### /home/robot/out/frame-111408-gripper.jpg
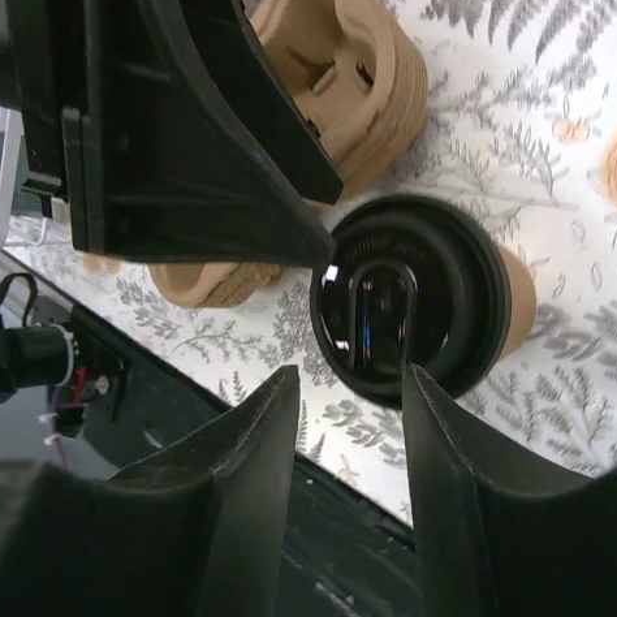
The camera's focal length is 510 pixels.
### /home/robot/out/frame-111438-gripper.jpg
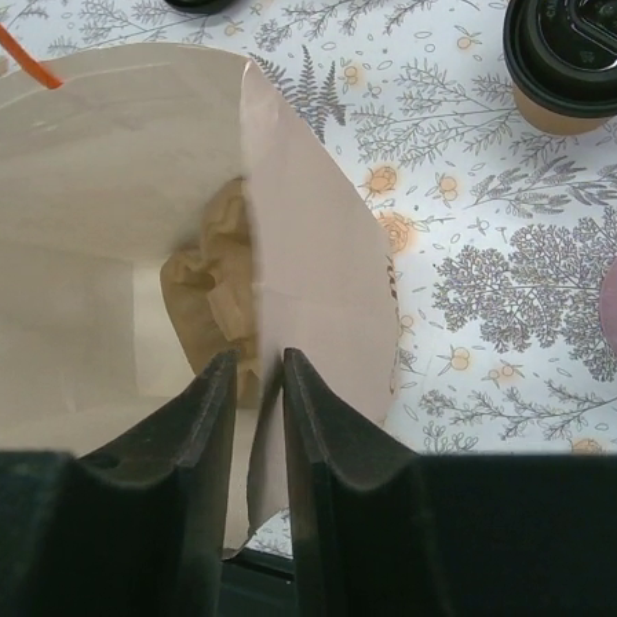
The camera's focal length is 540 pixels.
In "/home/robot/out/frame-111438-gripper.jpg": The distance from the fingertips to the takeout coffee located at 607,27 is 24 cm.
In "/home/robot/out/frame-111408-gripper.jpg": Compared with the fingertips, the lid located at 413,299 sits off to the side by 2 cm right.
